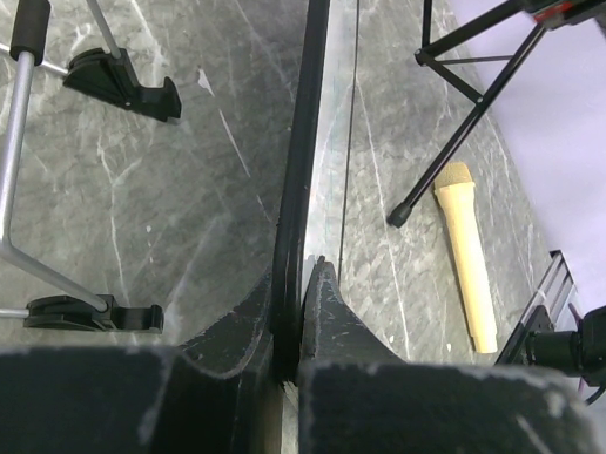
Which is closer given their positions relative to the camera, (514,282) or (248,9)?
(248,9)

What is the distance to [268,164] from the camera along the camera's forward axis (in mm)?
398

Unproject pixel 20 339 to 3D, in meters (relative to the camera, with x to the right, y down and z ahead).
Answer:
(-0.149, 0.059, 0.246)

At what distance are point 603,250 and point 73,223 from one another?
87.4 centimetres

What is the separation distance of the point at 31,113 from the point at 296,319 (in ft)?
0.837

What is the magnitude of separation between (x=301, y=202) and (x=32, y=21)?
0.139 meters

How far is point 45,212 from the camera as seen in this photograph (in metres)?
0.268

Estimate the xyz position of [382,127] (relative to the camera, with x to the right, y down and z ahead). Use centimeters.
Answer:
(9.4, -11.8, 53.9)

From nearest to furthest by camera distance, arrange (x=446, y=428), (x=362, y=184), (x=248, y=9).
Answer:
1. (x=446, y=428)
2. (x=248, y=9)
3. (x=362, y=184)

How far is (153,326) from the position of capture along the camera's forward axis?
27.0 cm

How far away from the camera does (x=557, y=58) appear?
753 mm

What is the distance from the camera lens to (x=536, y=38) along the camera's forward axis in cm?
46.5

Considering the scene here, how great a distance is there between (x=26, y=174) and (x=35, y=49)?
12.5cm

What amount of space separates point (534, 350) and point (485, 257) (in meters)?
0.147

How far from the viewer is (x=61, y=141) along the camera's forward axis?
28.4 cm

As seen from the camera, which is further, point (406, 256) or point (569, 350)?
point (569, 350)

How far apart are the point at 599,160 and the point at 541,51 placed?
0.213m

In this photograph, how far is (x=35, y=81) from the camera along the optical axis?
11.08 inches

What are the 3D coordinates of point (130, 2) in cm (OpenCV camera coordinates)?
(-12.8, -16.8, 34.1)

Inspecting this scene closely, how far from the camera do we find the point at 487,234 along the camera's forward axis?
26.30 inches

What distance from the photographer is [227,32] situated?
15.85 inches

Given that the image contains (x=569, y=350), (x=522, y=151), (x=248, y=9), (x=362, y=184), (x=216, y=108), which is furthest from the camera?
(x=522, y=151)

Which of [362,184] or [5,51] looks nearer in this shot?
[5,51]
